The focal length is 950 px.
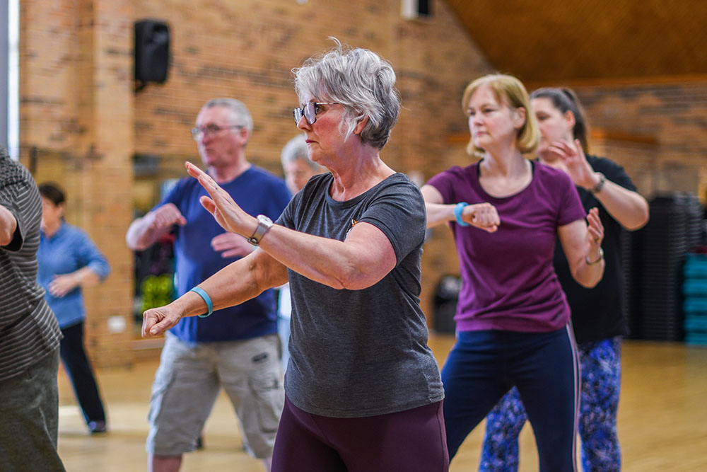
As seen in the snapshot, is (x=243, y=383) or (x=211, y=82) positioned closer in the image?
(x=243, y=383)

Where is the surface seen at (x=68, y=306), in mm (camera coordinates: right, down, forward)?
(-1846, 459, 6129)

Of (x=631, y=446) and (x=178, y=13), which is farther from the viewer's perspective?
(x=178, y=13)

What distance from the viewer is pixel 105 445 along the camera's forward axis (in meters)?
5.69

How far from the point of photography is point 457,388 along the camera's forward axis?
122 inches

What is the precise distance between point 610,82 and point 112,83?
7.21 meters

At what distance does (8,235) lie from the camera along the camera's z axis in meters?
2.48

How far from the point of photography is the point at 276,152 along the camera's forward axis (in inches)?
447

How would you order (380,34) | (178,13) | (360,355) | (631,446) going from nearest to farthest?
(360,355), (631,446), (178,13), (380,34)

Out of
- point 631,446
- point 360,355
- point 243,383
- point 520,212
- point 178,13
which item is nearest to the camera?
point 360,355

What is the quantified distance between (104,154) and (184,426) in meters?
5.92

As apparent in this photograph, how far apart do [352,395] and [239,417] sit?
76.6 inches

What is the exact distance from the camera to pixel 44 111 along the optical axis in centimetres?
889

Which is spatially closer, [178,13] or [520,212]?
[520,212]

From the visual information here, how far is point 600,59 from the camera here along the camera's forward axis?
13023 millimetres

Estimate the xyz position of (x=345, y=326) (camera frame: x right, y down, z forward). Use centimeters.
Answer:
(-2, 20, 212)

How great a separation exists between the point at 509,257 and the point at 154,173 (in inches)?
279

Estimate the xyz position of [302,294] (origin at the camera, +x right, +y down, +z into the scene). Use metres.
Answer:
(-0.12, 0.14, 2.20)

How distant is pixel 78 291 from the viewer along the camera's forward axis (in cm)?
622

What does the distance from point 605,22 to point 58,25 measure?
7094mm

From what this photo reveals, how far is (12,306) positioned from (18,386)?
22 cm

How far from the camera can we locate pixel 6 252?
2.60 meters

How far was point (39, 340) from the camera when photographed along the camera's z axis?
8.84ft
